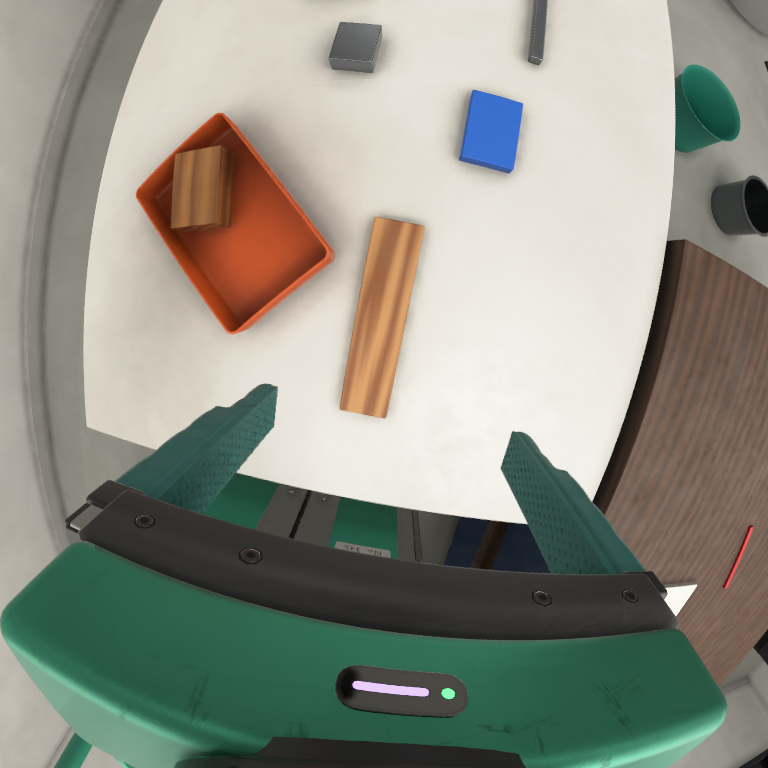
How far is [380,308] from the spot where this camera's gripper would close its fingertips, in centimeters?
23.1

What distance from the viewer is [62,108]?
2.786 ft

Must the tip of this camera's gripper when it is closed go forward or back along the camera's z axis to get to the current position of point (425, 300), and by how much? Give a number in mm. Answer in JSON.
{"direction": "forward", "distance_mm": 211}

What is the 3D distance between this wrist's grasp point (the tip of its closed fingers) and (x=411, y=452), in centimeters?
26.5

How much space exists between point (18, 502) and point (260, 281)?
1708 mm

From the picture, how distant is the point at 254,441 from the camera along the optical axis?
6.90 inches

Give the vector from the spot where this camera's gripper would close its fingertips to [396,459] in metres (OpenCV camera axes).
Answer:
(0.011, 0.067, 0.260)

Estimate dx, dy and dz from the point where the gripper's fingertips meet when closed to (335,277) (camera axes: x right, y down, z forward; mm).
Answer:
(-58, -142, 208)

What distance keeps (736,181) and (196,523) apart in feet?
5.544

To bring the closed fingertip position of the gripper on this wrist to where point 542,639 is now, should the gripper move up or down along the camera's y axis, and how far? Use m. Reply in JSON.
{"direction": "down", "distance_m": 0.022}

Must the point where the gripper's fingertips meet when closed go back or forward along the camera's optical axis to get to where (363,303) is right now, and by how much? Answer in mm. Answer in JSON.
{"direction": "forward", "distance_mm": 204}

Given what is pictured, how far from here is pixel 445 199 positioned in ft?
1.276

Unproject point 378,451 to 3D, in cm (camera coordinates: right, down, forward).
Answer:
(-0.7, 8.2, 46.5)

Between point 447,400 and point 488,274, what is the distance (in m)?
0.151

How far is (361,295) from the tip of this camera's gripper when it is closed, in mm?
237

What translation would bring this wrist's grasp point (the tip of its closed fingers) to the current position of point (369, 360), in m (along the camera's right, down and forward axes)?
(-0.021, -0.050, 0.220)

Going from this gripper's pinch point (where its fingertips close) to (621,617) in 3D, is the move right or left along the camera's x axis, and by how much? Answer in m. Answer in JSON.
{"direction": "right", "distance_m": 0.045}

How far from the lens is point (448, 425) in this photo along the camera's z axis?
45.4cm

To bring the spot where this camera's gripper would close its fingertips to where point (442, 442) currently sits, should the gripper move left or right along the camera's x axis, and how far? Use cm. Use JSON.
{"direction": "right", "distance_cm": 6.6}

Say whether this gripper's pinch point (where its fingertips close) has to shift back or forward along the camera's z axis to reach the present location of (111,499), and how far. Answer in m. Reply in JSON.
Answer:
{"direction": "back", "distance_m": 0.127}
